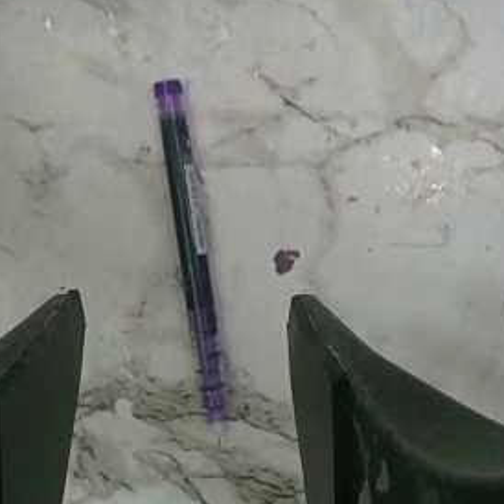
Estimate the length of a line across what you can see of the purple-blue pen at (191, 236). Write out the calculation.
Real size ≈ 12.2 cm
Edges: (168, 79), (220, 434)
Size in pixels = √((220 − 168)² + (434 − 79)²) = 359 px
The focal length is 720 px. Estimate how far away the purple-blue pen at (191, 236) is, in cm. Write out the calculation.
Depth = focal length × real size ÷ size in pixels = 720 × 12.2 ÷ 359 = 24.5 cm
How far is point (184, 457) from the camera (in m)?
0.251
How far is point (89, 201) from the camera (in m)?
0.249
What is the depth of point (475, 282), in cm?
24.0
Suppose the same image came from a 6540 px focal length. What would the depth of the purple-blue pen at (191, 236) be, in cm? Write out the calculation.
Depth = focal length × real size ÷ size in pixels = 6540 × 12.2 ÷ 359 = 222.3 cm
